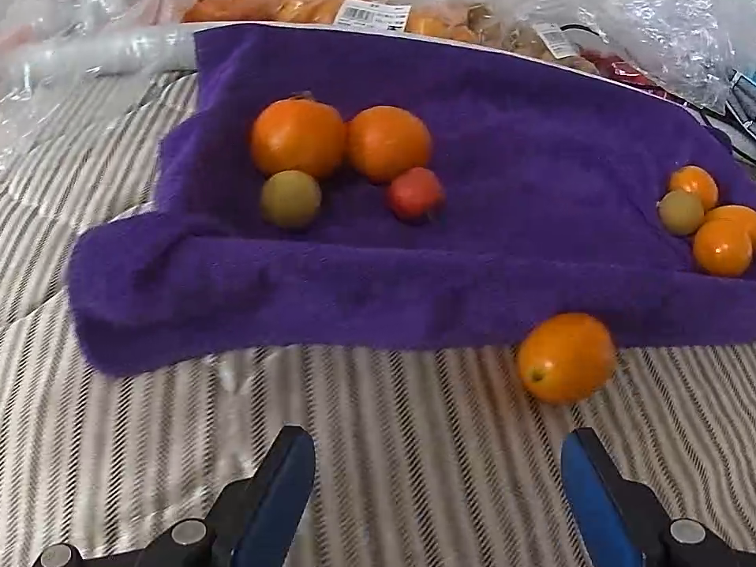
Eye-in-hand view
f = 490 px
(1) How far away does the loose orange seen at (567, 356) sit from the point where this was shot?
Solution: 0.16 metres
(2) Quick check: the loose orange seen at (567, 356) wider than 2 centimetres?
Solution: Yes
